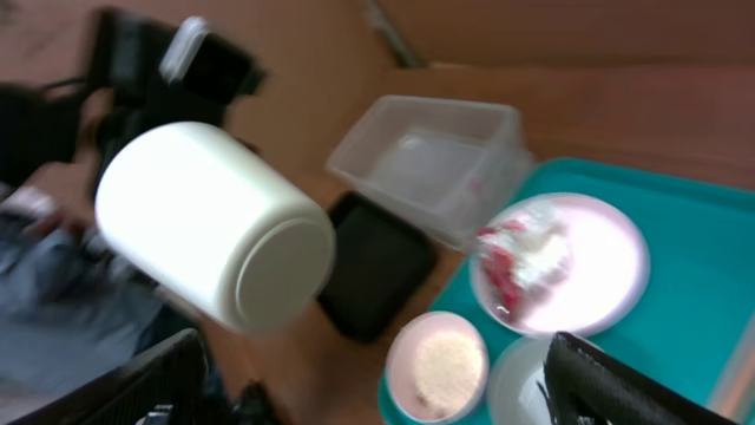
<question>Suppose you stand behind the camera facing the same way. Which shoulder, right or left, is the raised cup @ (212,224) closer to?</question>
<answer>left</answer>
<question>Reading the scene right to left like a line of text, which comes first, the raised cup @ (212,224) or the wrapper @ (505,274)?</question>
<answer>the wrapper</answer>
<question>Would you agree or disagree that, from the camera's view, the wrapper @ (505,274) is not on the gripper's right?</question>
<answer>disagree</answer>
